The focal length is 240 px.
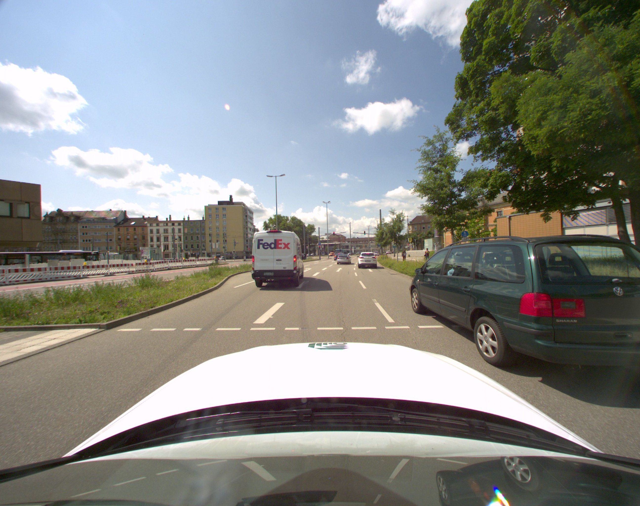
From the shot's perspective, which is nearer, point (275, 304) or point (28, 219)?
point (275, 304)

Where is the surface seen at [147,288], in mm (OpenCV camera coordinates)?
(-7475, 1525, 10132)

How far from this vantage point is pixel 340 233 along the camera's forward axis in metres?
54.1

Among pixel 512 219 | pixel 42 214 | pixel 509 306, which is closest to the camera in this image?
pixel 509 306

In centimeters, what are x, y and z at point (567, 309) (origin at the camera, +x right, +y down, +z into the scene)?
(232, 54, 229)

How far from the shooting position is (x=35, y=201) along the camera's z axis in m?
19.6

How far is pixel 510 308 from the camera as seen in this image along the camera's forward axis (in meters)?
2.84

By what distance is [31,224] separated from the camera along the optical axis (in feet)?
63.7

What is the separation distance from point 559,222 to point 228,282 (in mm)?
29500

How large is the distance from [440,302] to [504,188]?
14497 millimetres

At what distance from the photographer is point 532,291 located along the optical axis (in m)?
2.61

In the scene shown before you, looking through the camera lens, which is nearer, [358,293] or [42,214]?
[358,293]

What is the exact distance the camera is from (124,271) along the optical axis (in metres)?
28.4

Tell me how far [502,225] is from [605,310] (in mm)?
31853

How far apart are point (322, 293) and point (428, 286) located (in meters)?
4.75

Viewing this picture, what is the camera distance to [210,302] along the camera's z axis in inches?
307

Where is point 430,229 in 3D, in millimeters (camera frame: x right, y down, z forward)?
(4621, -939, 10389)

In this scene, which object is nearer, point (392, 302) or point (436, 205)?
point (392, 302)

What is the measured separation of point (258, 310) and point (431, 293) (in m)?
4.39

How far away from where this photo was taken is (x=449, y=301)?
4.26 metres

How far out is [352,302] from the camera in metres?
7.49

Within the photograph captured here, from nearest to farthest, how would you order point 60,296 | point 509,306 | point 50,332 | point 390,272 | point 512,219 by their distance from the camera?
1. point 509,306
2. point 50,332
3. point 60,296
4. point 390,272
5. point 512,219

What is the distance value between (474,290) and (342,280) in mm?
10372
